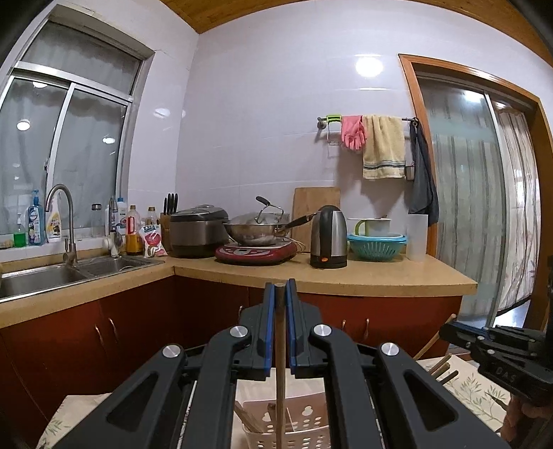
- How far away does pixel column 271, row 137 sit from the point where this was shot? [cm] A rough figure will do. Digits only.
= 127
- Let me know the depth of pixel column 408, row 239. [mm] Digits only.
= 881
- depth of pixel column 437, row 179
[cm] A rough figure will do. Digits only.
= 115
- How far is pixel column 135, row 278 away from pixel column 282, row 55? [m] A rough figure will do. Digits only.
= 1.62
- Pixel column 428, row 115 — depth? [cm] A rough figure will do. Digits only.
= 113
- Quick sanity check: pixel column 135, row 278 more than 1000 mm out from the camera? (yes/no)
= No
